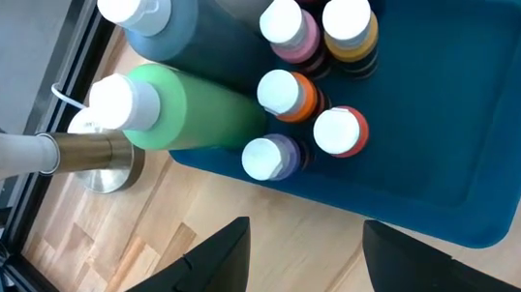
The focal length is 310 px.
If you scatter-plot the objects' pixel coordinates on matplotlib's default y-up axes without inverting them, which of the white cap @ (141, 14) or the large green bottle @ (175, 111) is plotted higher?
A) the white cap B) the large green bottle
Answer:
B
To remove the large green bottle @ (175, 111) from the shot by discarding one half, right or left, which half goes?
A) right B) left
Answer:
B
